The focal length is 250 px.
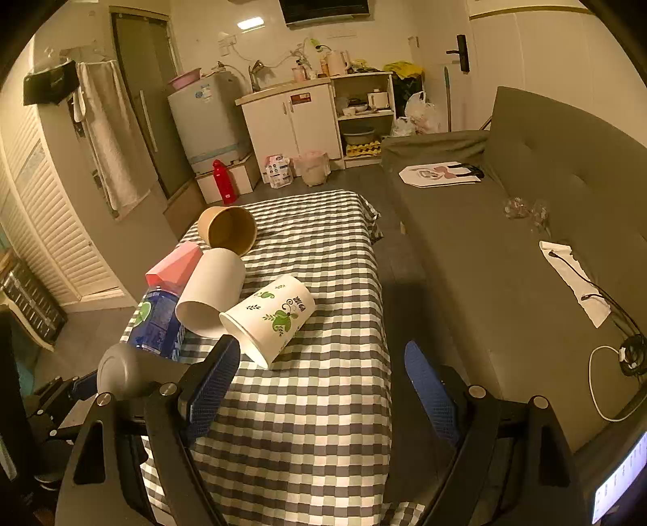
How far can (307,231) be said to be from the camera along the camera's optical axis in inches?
16.54

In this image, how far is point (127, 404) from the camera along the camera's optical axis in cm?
6.2

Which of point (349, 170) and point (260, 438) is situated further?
point (349, 170)

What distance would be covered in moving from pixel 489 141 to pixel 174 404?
51.10 inches

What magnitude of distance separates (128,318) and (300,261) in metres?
1.341

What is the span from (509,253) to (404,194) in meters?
0.456

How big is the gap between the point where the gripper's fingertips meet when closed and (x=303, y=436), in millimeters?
121

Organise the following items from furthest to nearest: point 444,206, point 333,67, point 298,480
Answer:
1. point 333,67
2. point 444,206
3. point 298,480

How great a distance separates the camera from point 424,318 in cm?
83.5

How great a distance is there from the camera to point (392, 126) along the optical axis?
1.834 m

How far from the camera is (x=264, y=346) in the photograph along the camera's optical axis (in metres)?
0.207

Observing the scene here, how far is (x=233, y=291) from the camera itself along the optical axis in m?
0.282

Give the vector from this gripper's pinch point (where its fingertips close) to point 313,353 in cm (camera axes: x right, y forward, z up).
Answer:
(-1.1, 11.4, -4.7)

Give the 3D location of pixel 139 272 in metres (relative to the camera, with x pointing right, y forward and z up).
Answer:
(-1.079, 1.178, -0.007)

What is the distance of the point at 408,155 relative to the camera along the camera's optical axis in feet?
3.318

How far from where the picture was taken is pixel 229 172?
6.038 feet

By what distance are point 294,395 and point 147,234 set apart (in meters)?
1.545

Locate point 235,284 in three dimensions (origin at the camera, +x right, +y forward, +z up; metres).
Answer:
(-0.107, 0.292, -0.015)

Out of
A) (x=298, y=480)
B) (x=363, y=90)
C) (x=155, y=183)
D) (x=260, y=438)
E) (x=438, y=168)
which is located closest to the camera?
(x=298, y=480)

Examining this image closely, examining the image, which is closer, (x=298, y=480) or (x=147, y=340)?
(x=298, y=480)

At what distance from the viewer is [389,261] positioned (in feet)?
3.560

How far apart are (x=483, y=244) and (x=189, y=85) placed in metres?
2.135

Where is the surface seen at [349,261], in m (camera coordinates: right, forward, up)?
(0.036, 0.340, 0.014)

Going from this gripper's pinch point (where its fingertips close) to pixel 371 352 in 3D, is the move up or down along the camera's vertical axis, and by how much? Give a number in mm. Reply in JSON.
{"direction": "down", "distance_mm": 44}

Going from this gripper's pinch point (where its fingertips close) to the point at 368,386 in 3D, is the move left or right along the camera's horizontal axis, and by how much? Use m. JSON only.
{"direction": "right", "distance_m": 0.039}

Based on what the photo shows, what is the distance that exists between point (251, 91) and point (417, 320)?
2270 millimetres

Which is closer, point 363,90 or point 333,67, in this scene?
point 333,67
